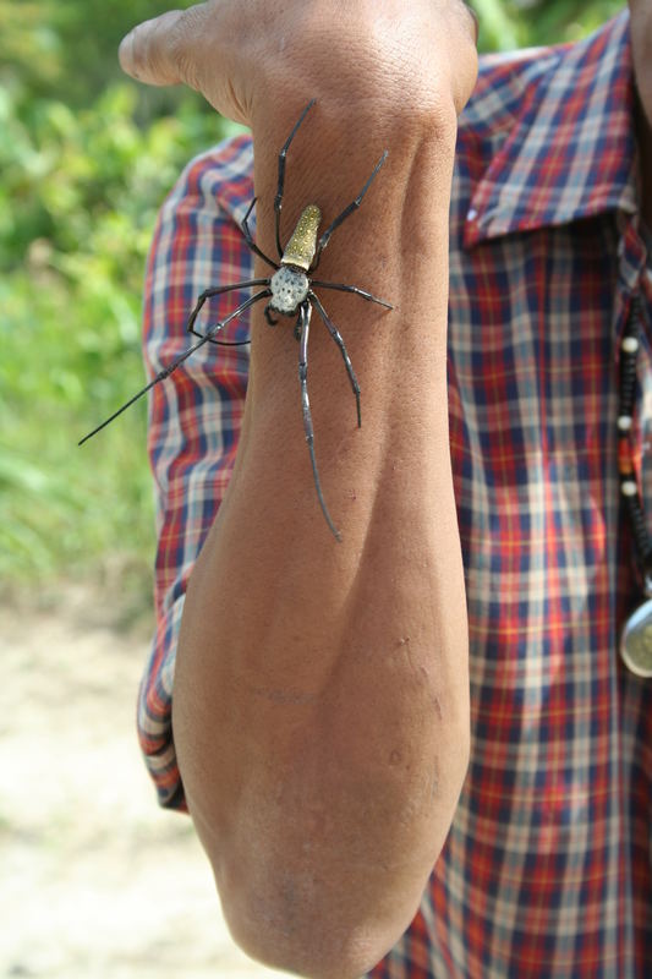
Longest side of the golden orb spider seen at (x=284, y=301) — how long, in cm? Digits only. 12
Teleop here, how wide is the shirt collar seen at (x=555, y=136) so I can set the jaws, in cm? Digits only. 7
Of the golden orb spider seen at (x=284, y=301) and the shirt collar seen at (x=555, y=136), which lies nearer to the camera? golden orb spider
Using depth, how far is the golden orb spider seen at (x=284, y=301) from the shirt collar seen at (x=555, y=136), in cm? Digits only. 18
